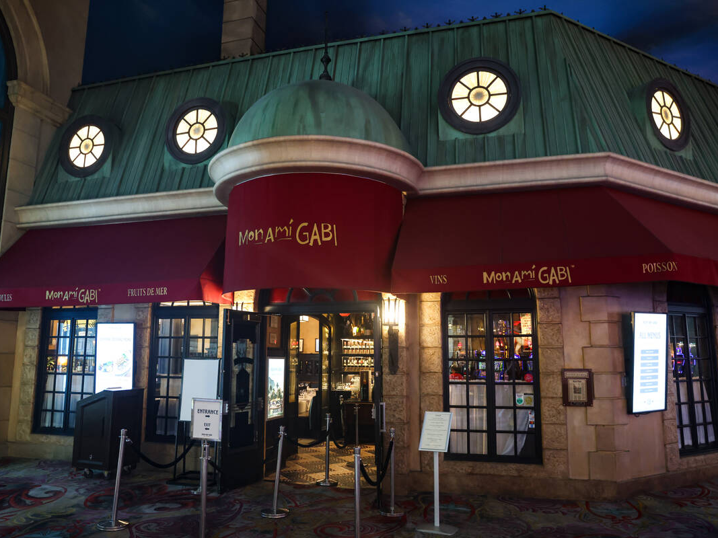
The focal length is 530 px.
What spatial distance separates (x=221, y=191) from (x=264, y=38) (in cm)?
685

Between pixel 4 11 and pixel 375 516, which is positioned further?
pixel 4 11

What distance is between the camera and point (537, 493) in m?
8.02

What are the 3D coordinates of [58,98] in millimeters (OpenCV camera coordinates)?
(-7041, -4000, 12178)

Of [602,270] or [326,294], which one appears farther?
[326,294]

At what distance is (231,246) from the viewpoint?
8.08 metres

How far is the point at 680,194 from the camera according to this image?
903 cm

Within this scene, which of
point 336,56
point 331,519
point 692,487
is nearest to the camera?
point 331,519

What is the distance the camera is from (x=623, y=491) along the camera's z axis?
7900 millimetres

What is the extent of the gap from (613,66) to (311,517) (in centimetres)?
929

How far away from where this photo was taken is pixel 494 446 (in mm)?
8411

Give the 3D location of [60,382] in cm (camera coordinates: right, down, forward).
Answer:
(-626, 238, 1088)

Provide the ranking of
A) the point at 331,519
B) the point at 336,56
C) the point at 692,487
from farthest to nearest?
1. the point at 336,56
2. the point at 692,487
3. the point at 331,519

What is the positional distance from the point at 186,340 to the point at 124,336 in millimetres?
1288

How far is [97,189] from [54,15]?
4667 mm

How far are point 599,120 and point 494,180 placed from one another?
1971mm

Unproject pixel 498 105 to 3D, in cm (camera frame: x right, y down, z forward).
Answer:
(241, -283, 916)

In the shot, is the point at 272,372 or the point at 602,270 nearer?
the point at 602,270

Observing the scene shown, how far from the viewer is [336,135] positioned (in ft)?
24.9

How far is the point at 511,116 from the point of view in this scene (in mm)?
8975

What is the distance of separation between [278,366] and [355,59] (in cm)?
629

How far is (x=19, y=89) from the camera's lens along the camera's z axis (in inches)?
436

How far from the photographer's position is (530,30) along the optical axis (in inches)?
379
